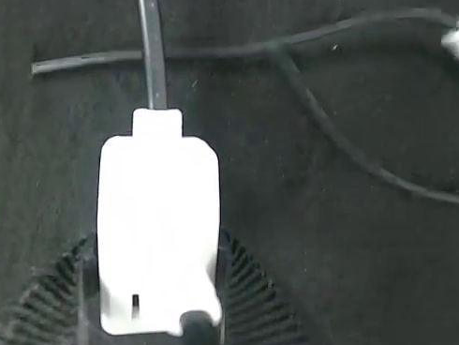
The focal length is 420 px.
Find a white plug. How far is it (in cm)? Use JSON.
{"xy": [150, 158], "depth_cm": 10.9}
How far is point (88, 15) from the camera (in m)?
0.131
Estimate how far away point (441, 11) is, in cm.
13.3
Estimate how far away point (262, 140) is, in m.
0.142
